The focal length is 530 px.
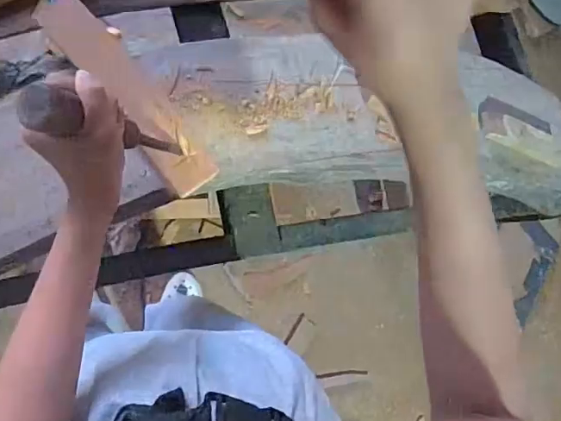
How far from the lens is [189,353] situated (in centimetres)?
40.6

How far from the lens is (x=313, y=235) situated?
67.9 centimetres

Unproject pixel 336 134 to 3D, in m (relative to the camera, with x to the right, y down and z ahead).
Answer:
(0.067, -0.089, 0.613)

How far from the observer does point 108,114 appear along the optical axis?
1.126 feet

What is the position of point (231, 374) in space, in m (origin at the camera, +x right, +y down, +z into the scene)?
(-0.036, 0.125, 0.392)

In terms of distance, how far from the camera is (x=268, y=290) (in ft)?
4.371

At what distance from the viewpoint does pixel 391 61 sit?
0.782 ft

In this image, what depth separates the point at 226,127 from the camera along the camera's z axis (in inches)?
21.85

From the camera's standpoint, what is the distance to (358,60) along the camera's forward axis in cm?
25.1

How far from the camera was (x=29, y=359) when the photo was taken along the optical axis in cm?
32.0

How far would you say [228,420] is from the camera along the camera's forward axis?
13.20 inches
